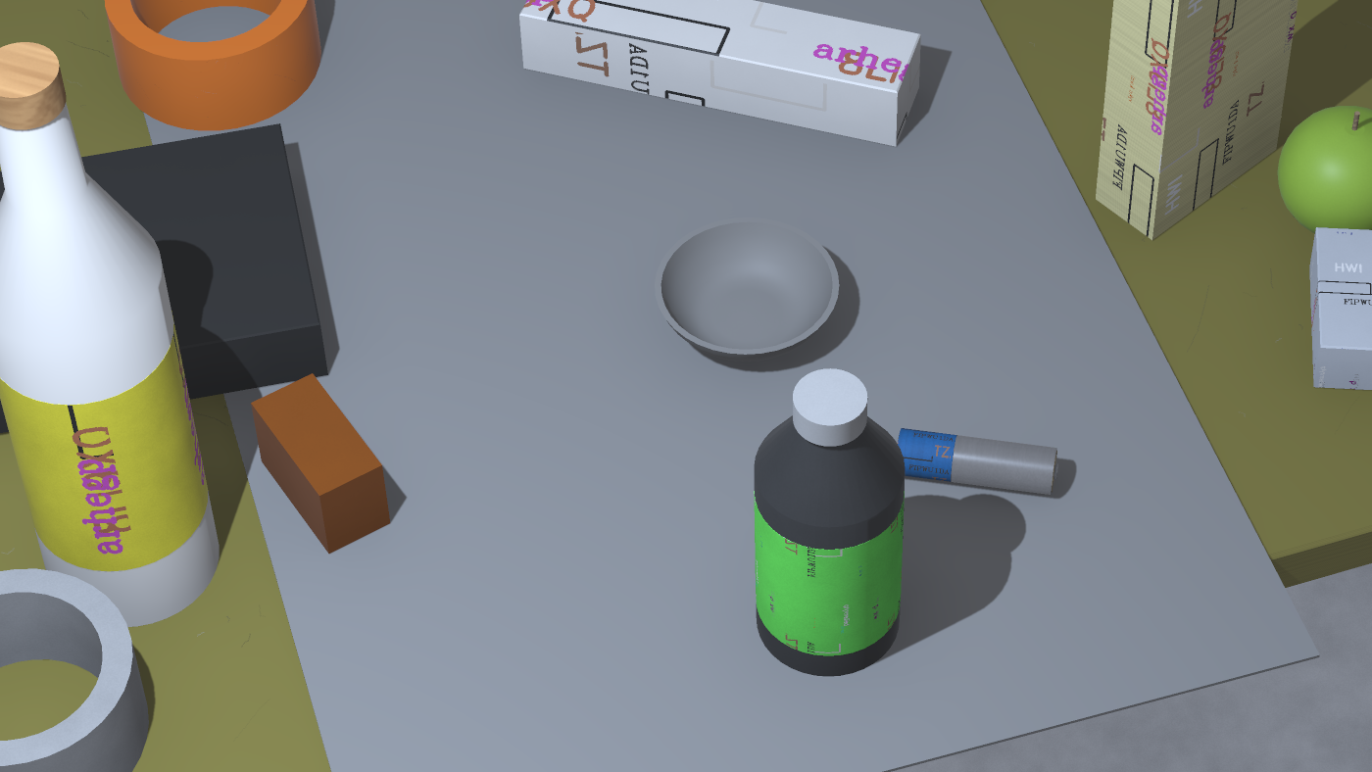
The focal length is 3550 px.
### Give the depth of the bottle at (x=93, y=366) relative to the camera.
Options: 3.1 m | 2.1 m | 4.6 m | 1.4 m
1.4 m

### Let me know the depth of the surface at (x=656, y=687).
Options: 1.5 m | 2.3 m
1.5 m

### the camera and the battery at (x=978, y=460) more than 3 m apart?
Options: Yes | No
No

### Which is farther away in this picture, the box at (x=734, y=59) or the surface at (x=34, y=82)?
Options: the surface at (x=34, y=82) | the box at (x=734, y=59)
the box at (x=734, y=59)

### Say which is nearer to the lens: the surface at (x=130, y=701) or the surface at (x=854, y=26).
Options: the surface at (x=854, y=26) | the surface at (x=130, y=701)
the surface at (x=130, y=701)

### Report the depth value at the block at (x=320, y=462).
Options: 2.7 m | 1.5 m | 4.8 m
1.5 m

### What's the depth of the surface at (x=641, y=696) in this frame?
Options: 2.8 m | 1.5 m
1.5 m

